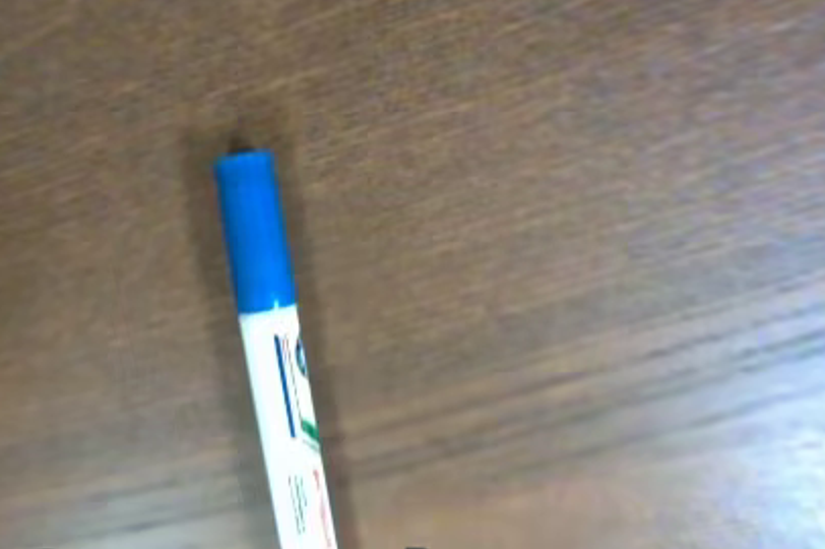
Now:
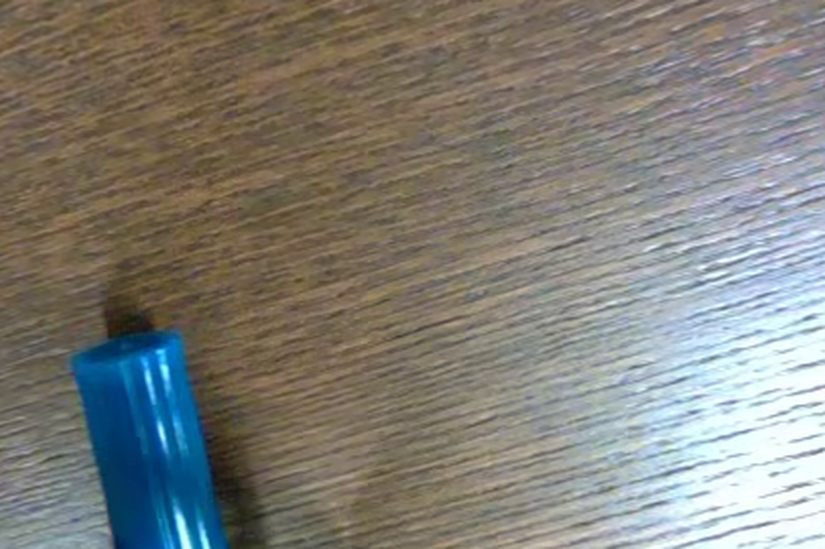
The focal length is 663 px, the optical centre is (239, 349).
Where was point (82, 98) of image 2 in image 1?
[223, 30]
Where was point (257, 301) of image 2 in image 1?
[313, 142]
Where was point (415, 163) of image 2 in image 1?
[401, 62]
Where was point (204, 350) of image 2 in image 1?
[283, 171]
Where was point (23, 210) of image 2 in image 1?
[188, 92]
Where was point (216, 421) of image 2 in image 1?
[288, 214]
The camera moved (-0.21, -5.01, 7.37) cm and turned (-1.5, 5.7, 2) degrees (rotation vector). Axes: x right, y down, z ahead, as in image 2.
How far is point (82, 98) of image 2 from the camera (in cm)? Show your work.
Same point in image 1: (223, 30)
Lens distortion: small
Without the rotation = (223, 30) rotated by (1.5, -5.7, -2) degrees = (144, 8)
Shift in y = 8 − 98 = -90 px
Pixels from centre = 8 − 349 = -341 px
Depth = (focal length × move down − pixels from centre × move ahead) / shift = (663 × (-5.01) − (-341) × 7.37) / (-90) = (-3321.63 − (-2513.17)) / (-90) = -808.46 / (-90) = 9.0 cm
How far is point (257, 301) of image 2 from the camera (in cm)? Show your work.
Same point in image 1: (313, 142)
Lens distortion: small
Without the rotation = (313, 142) rotated by (1.5, -5.7, -2) degrees = (240, 123)
Shift in y = 123 − 301 = -178 px
Pixels from centre = 123 − 349 = -226 px
Depth = (focal length × move down − pixels from centre × move ahead) / shift = (663 × (-5.01) − (-226) × 7.37) / (-178) = (-3321.63 − (-1665.62)) / (-178) = -1656.01 / (-178) = 9.3 cm
